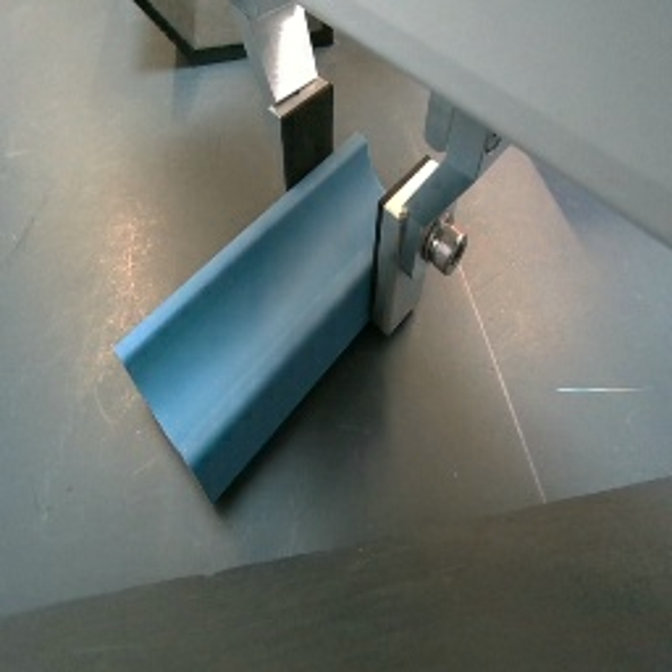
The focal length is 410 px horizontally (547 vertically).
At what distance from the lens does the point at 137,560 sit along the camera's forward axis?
11.0 centimetres

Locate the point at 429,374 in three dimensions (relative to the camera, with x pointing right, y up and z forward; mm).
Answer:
(33, -9, 134)

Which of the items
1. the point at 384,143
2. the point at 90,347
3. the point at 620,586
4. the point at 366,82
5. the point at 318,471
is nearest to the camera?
the point at 620,586

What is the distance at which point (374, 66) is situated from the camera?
0.720 feet

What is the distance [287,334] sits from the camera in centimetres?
10.9

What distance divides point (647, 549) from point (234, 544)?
0.097 meters

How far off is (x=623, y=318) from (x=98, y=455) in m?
0.177

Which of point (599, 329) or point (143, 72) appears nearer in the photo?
point (599, 329)

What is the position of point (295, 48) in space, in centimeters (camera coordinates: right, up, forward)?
(-1.0, 6.7, 12.7)

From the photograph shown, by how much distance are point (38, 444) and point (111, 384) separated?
2.4 centimetres

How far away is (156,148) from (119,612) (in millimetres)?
155

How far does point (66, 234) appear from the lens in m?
0.168

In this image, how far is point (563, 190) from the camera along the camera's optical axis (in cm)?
17.2

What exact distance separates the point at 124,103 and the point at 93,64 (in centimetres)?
4.1

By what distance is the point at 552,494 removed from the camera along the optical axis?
0.379 ft

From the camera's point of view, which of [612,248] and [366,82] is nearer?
[612,248]

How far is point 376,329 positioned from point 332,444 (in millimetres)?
36

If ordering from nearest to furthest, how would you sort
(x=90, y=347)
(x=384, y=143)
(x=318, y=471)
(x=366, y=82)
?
(x=318, y=471), (x=90, y=347), (x=384, y=143), (x=366, y=82)

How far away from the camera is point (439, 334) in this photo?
141 mm

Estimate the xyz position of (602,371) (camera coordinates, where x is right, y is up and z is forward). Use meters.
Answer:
(0.090, -0.009, 0.133)

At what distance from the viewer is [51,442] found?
127mm

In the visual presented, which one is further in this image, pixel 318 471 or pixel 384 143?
pixel 384 143

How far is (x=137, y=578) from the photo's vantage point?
10.8cm
